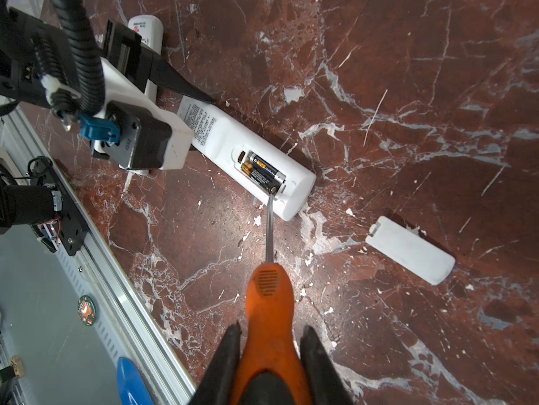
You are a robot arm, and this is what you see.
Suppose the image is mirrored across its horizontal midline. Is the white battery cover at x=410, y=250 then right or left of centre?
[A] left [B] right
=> B
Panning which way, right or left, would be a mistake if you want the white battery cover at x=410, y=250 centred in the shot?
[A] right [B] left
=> B
